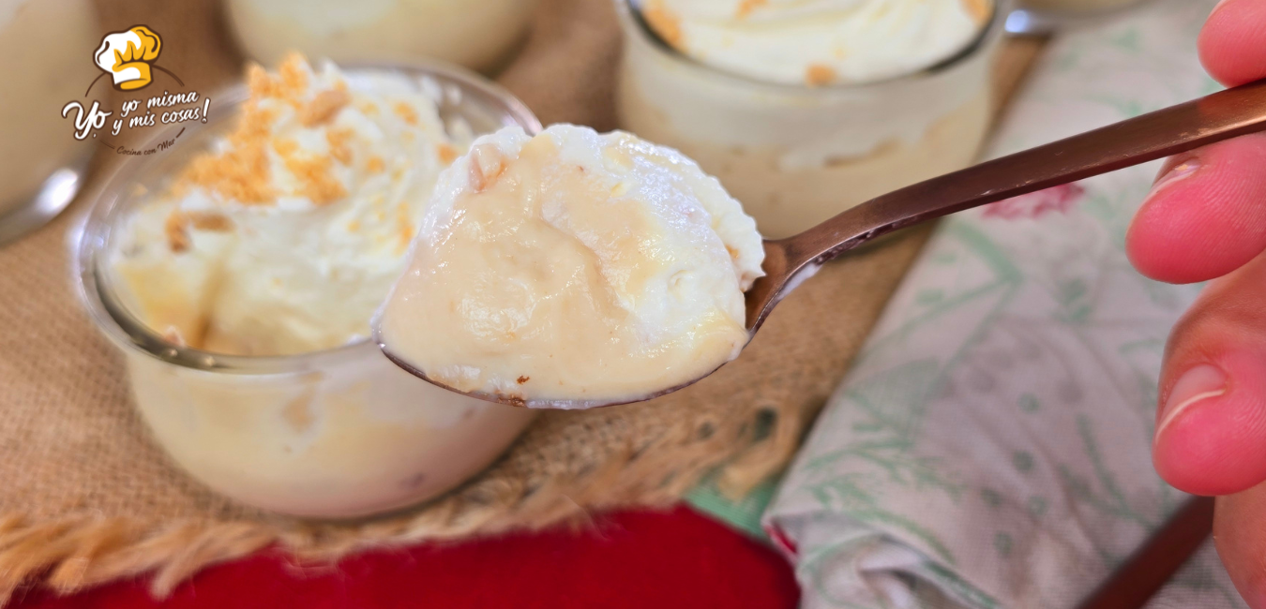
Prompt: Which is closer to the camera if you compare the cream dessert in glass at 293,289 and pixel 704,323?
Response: pixel 704,323

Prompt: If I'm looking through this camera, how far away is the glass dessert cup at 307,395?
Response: about 20.0 centimetres

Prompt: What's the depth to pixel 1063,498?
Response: about 22.1 centimetres

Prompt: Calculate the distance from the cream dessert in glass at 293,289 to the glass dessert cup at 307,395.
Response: about 2.5 centimetres

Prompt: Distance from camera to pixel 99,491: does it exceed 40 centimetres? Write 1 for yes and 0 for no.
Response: 0

